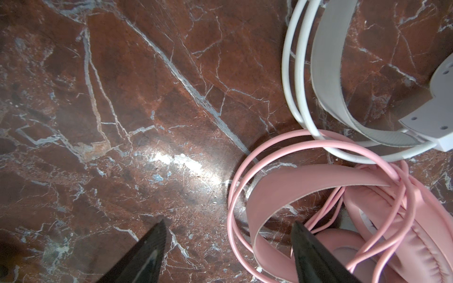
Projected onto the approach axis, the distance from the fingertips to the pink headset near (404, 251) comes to 0.020m.
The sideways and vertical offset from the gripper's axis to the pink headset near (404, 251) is 0.157m right and 0.055m down.
